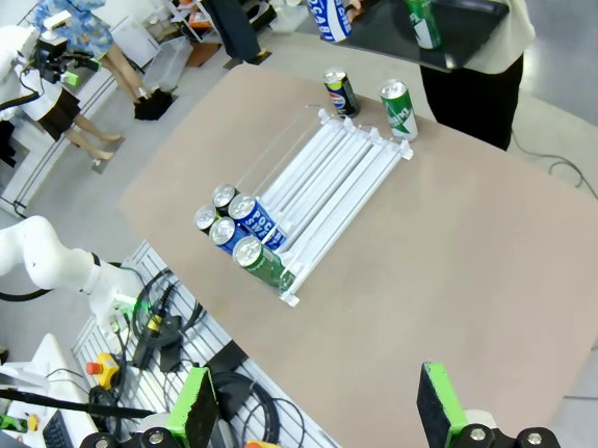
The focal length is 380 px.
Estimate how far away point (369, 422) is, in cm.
55.5
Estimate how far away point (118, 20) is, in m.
3.007
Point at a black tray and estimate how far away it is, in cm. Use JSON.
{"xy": [468, 21], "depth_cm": 58.8}
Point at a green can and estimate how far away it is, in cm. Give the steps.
Location: (254, 256)
Edges: (255, 274), (274, 252)
Span in the image = √((274 - 255)² + (274 - 252)²) = 29 px
Physical span ≈ 4.7 cm
Distance from the camera = focal length · physical span / span in the image = 380 · 4.7 / 29 = 61.6 cm
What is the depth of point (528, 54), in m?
1.807
